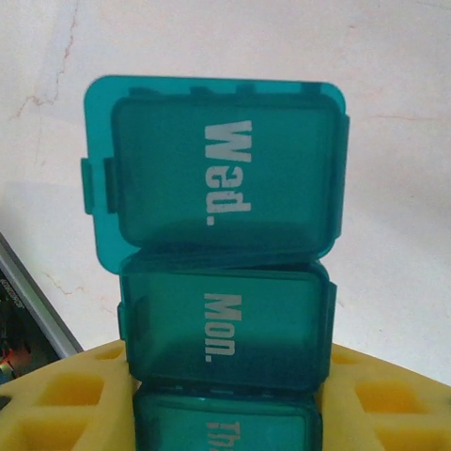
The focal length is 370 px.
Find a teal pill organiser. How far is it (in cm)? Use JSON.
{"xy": [209, 173], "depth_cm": 6.1}
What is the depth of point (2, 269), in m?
0.359
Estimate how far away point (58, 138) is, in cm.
31.1
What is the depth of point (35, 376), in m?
0.071
